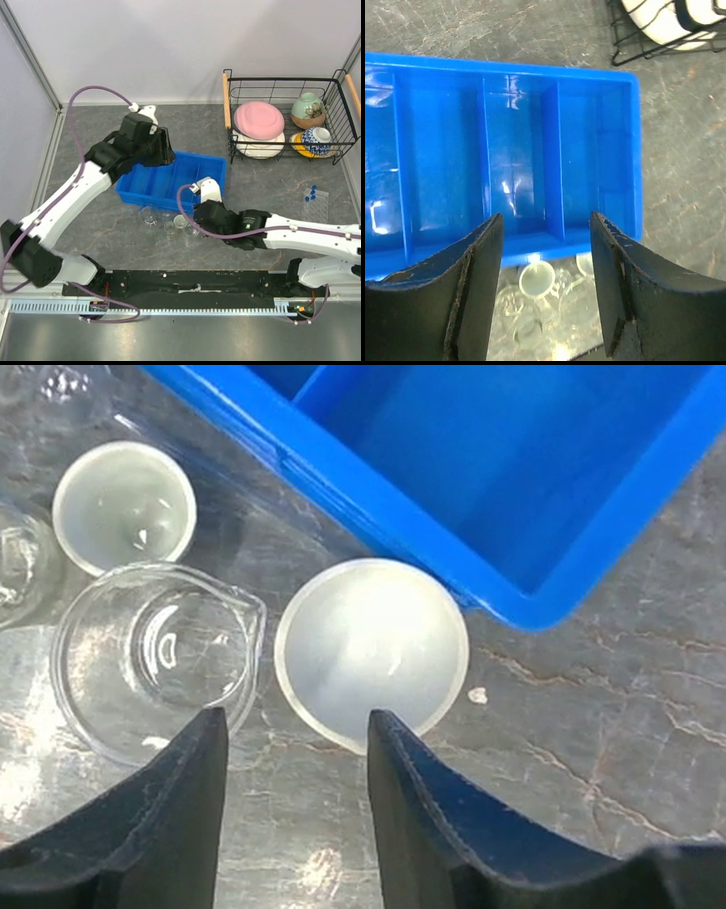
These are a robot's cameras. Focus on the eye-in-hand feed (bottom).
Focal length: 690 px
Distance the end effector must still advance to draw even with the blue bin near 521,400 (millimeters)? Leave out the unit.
146
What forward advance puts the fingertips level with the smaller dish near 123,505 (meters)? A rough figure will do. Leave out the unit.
0.11
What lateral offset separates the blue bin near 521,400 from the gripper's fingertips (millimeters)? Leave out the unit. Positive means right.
+82
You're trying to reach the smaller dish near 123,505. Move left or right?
left
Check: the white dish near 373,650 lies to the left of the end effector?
no
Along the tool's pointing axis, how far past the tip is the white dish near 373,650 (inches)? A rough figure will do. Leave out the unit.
3
